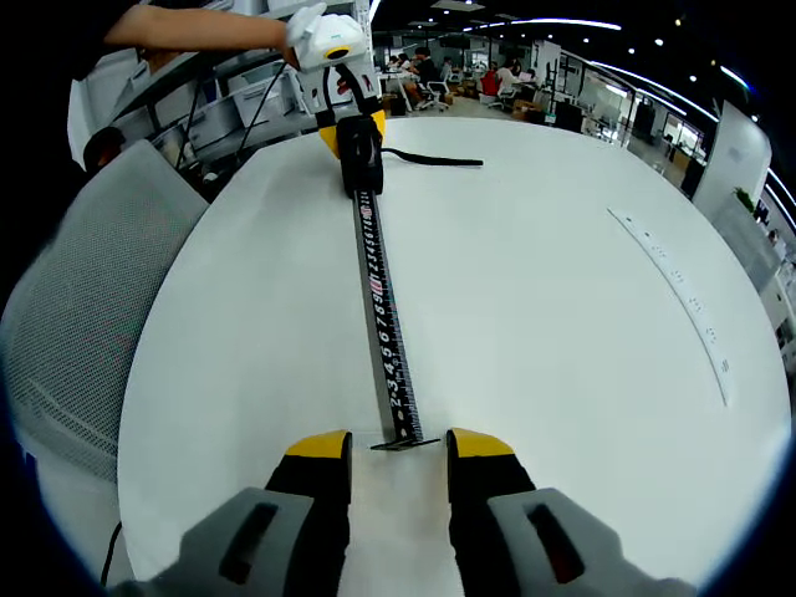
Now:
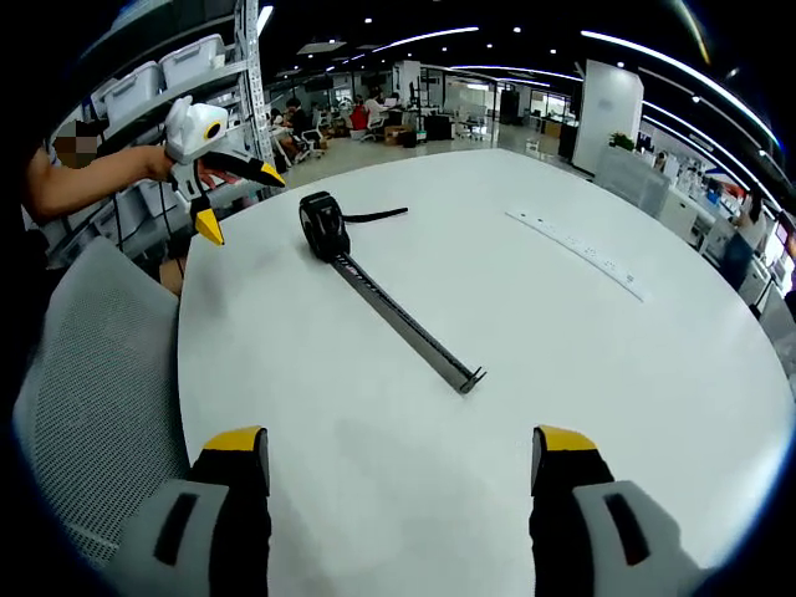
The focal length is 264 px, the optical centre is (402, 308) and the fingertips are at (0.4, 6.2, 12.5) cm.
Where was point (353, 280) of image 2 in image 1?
[360, 224]
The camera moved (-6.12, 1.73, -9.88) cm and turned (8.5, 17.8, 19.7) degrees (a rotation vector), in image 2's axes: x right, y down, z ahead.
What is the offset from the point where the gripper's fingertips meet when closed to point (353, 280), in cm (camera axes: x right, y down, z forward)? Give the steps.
Match in image 1: (360, 224)
Lens distortion: small
With the camera's turn undone = (360, 224) rotated by (-8.5, -17.8, -19.7) degrees = (250, 293)
Disparity in x = 250 − 353 = -103 px
Pixels from centre = 250 − 402 = -152 px
Depth = (focal length × move right − pixels from centre × move ahead) / disparity = (264 × (-6.12) − (-152) × (-9.88)) / (-103) = (-1615.68 − 1501.76) / (-103) = -3117.44 / (-103) = 30.3 cm
Right of the camera = (x − centre x) × depth / focal length = (353 − 402) × 30.3 / 264 = -5.6 cm
Down from the camera = (y − centre y) × depth / focal length = (280 − 308) × 30.3 / 264 = -3.2 cm
From the fingertips = (right, down, depth) − fingertips = (-5.6, -3.2, 30.3) − (0.4, 6.2, 12.5) = (-6.0, -9.4, 17.8) cm
Would the fingertips close on that exact spot? no
